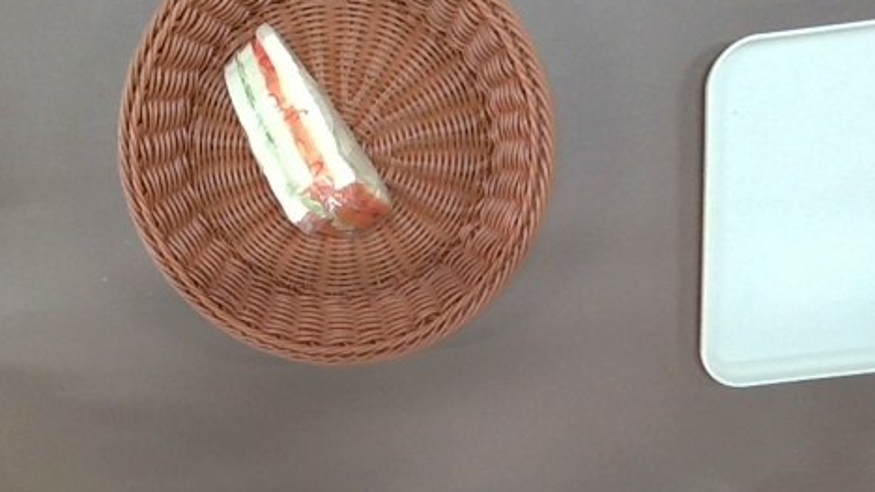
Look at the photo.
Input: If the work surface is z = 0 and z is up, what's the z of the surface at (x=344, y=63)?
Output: 1.7 centimeters
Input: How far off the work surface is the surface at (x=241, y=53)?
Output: 3.0 centimeters
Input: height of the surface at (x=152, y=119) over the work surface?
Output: 4.2 centimeters
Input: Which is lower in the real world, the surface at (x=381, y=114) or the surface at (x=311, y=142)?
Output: The surface at (x=381, y=114)
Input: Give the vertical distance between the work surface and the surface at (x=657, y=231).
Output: 0.0 centimeters
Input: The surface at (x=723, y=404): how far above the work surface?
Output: 0.0 centimeters
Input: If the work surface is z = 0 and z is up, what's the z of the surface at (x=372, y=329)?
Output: 3.9 centimeters
